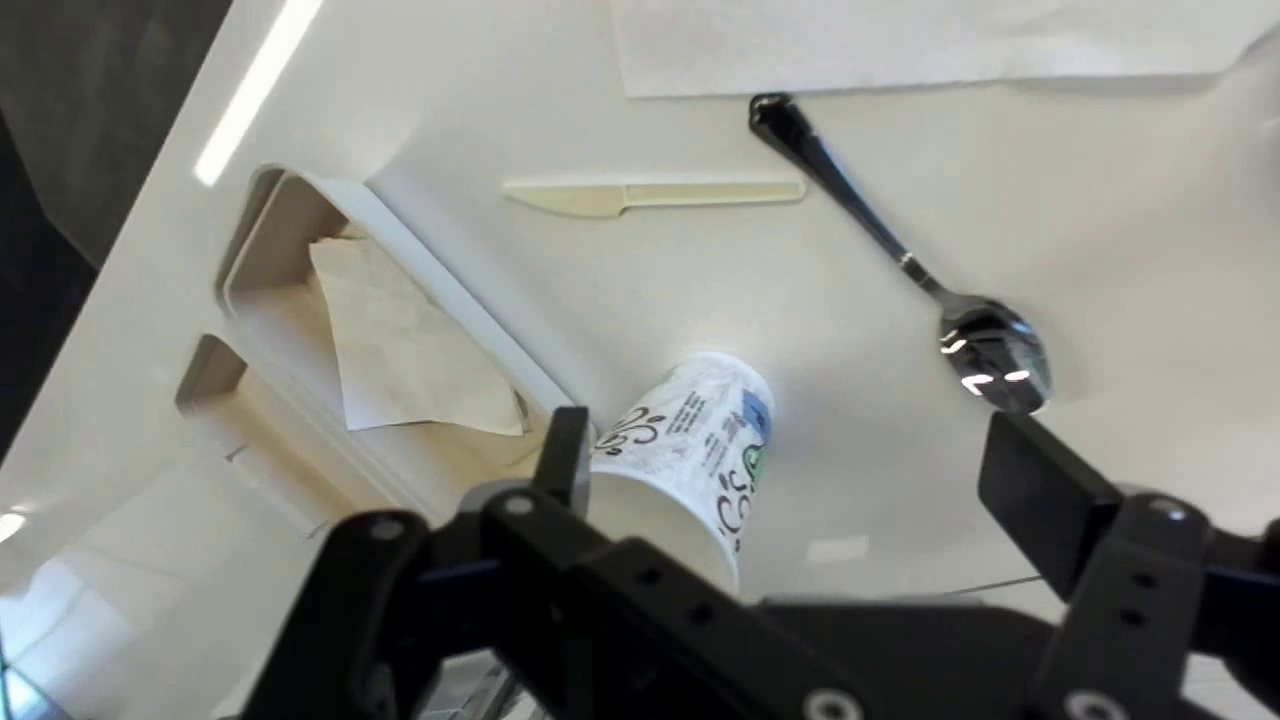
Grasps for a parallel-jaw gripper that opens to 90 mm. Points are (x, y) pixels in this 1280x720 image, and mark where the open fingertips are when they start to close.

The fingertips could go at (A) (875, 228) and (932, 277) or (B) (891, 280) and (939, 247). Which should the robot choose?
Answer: B

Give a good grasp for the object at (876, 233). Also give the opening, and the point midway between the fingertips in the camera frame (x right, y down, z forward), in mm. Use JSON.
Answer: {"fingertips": [[867, 271], [930, 219]], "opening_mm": 33, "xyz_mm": [104, -48, 302]}

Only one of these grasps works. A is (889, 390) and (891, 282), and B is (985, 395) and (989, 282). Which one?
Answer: B

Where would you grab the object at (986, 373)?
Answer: [[915, 339], [1080, 343]]

